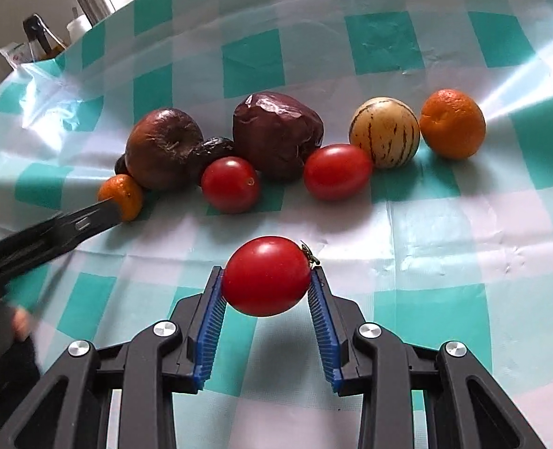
What depth would a depth sensor at the camera report for the surface at [446, 216] (cm)? Return JSON.
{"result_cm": 14.1}
Guess how far the surface at [430, 15] is from the lens. Answer in cm. Return JSON.
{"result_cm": 16.3}
From where this photo was taken, how far away is the surface at [134, 355] (cm)? Return JSON.
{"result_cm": 6.3}
Distance between the surface at [34, 181] and the surface at [430, 15] please
Answer in cm. Return JSON.
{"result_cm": 39.0}
Tell me the distance between the camera and the surface at [341, 363]. Answer in cm. Return JSON.
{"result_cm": 6.9}
Say the depth of the surface at [236, 233]. Answer in cm. Return JSON.
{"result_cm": 18.2}
